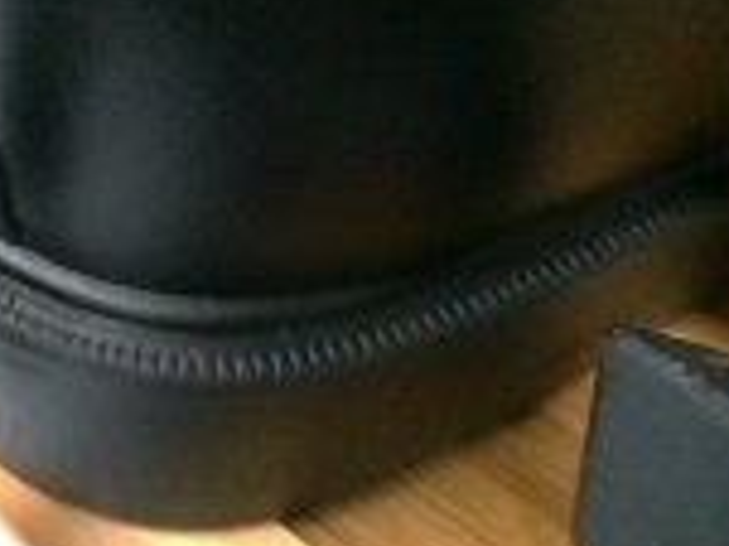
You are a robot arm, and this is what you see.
**How far away does pixel (70, 108) sit from the point where this was shot in centimetres? Don't use digits.**
Eight centimetres

**Would you say pixel (581, 509) or pixel (306, 171) is farther from the camera?**
Pixel (581, 509)

**What distance separates pixel (388, 306) from pixel (70, 108) in centimetres? Don't use digits.**
Four centimetres

